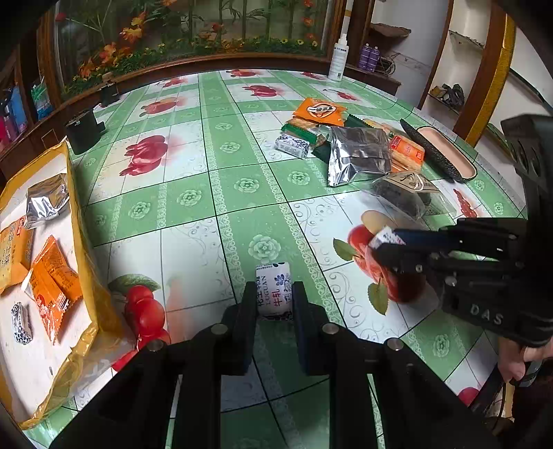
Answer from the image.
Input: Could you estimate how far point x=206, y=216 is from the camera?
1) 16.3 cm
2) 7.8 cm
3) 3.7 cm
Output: 1
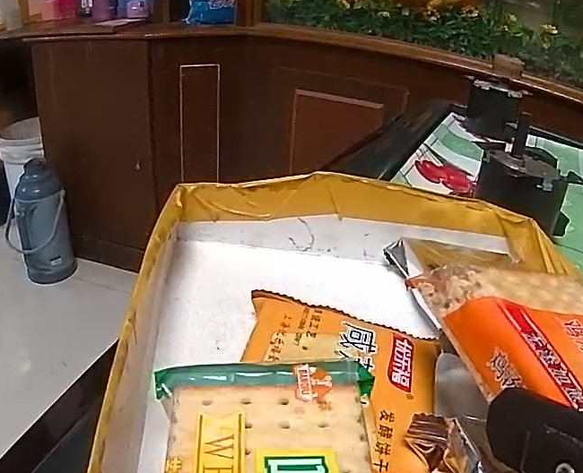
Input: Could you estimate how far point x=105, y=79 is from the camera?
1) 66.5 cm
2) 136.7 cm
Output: 2
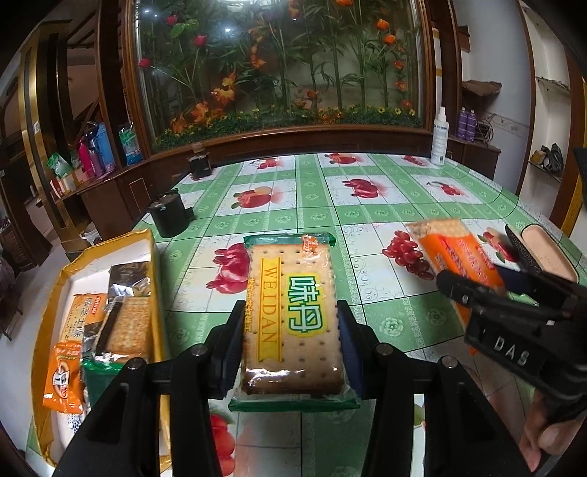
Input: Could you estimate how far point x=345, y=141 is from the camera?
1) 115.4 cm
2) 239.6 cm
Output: 1
